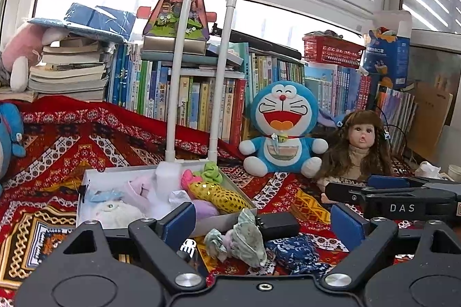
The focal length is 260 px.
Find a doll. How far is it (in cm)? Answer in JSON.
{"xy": [356, 154], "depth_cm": 59.5}
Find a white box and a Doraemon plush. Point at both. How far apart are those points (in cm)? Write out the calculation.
White box: pixel (113, 177), depth ~ 46.9 cm
Doraemon plush: pixel (284, 108), depth ~ 61.4 cm
Offset in the image plane ~ 40.0 cm
Depth offset = 61.4 - 46.9 = 14.5 cm
Distance = sqrt(offset in the image plane**2 + depth offset**2) = sqrt(40.0**2 + 14.5**2) = 42.5 cm
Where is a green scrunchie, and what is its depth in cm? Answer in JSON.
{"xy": [210, 174], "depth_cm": 49.7}
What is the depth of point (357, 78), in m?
0.864
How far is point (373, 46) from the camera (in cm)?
87.1
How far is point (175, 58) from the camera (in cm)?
54.8
